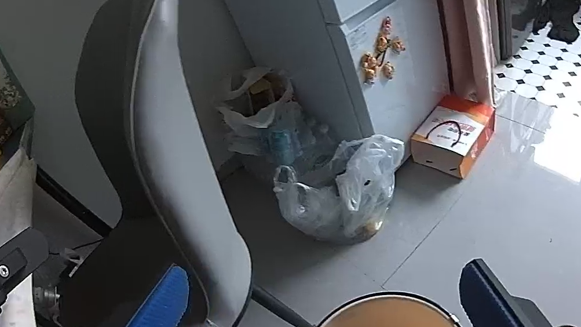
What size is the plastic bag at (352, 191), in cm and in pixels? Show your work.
Actual size ≈ 33.0 cm
Edge pixels: (280, 207), (394, 182)
Size in the image = √((394 − 280)² + (207 − 182)²) = 117 px
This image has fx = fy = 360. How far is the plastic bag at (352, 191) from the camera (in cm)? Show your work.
Distance = focal length × actual size / size in the image = 360 × 33.0 / 117 = 101.5 cm
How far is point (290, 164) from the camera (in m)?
1.062
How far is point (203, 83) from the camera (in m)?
1.202
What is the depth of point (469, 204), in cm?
102.3
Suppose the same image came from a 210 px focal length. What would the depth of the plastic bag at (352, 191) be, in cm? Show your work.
Distance = focal length × actual size / size in the image = 210 × 33.0 / 117 = 59.2 cm
